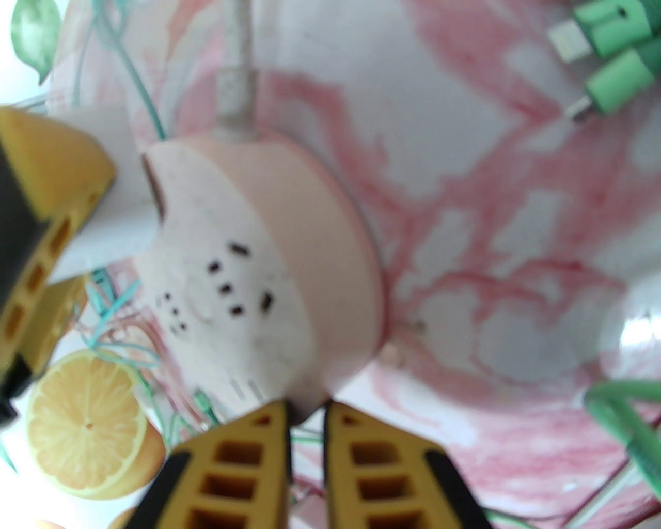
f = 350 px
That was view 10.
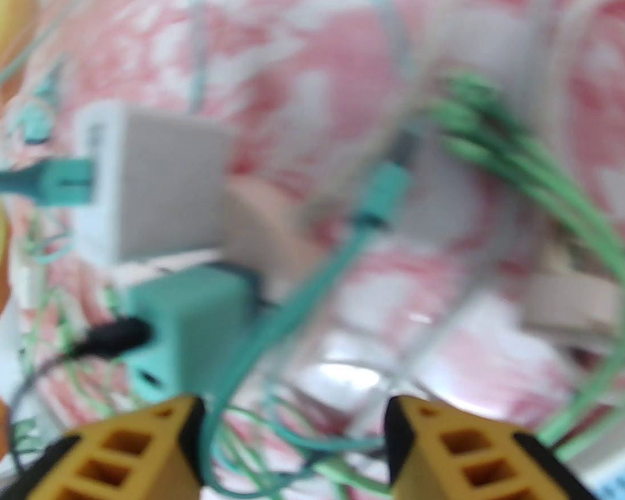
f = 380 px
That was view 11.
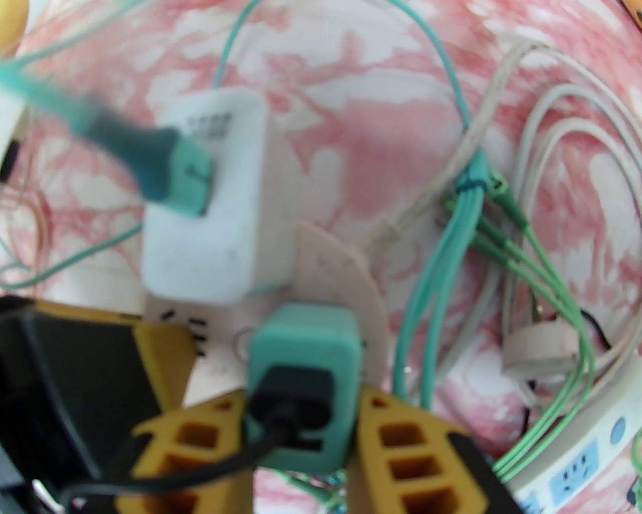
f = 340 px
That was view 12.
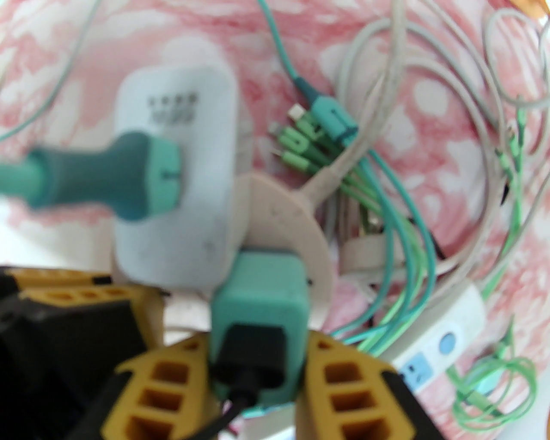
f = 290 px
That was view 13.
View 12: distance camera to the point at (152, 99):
7 inches
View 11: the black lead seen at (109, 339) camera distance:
3 inches
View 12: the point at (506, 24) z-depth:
5 inches
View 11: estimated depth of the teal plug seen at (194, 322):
4 inches
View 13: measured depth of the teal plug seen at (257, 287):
3 inches
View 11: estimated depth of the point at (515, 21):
4 inches
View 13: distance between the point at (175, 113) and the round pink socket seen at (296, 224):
2 inches
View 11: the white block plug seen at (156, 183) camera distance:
4 inches
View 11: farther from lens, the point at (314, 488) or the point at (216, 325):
the point at (314, 488)
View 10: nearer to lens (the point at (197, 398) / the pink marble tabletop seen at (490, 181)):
the pink marble tabletop seen at (490, 181)
